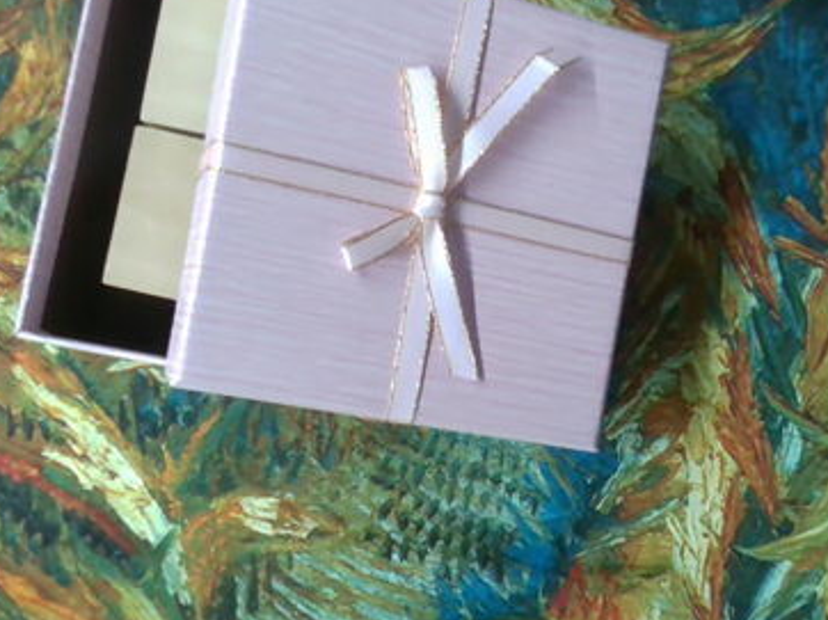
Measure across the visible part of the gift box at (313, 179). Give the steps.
True size ~ 20.5 cm
Edge pixels: (61, 134), (630, 237)
Size in the image = sqrt((630 - 61)**2 + (237 - 134)**2) = 578 px
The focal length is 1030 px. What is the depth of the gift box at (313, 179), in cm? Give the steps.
Depth = focal length * true size / size in the image = 1030 * 20.5 / 578 = 36.5 cm
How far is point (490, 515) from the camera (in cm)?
42.3
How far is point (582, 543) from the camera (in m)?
0.42
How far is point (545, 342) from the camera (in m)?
0.36
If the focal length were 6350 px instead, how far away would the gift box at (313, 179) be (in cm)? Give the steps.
Depth = focal length * true size / size in the image = 6350 * 20.5 / 578 = 225.2 cm
